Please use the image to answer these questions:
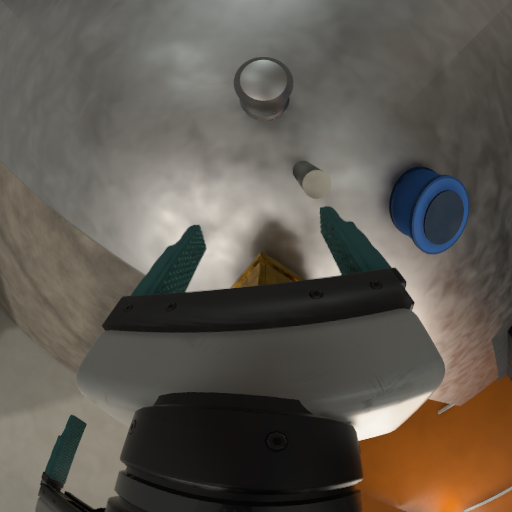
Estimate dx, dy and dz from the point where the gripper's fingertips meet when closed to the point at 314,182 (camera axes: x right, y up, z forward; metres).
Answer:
(0.047, 0.040, -0.003)

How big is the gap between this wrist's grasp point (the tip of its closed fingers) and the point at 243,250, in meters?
0.128

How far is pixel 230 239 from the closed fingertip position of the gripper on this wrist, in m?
0.124

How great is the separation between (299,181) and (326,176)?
30 mm

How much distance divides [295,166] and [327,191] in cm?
7.2

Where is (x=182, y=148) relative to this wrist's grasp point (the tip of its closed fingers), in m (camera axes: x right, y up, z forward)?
(-0.094, 0.109, 0.057)

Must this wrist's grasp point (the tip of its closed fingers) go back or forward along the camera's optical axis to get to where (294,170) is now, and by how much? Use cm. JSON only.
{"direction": "forward", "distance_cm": 5.1}

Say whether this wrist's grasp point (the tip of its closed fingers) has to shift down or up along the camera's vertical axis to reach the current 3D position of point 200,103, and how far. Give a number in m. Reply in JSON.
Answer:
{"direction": "up", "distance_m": 0.156}

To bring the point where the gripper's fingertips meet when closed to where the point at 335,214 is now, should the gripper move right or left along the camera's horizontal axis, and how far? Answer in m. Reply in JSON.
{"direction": "right", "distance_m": 0.054}

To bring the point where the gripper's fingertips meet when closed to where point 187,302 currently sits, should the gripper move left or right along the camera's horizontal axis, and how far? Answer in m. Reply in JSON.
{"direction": "left", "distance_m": 0.028}

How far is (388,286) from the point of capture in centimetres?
6.3

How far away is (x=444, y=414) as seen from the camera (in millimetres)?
1327

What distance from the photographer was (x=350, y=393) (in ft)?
0.123

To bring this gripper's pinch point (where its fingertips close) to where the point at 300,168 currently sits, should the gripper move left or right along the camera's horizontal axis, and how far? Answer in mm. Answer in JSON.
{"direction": "right", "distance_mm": 41}

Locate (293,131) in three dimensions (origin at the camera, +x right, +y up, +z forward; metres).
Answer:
(0.043, 0.144, 0.227)

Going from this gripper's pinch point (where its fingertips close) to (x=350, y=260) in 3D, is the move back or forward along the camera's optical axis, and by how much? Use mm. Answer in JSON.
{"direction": "back", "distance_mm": 79}

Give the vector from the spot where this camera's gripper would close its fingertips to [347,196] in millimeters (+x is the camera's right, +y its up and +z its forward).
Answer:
(114, 53, 78)

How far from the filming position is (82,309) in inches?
59.21

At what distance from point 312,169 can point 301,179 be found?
1.4cm

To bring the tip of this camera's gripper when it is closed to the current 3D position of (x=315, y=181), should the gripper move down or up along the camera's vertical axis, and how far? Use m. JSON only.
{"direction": "up", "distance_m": 0.041}
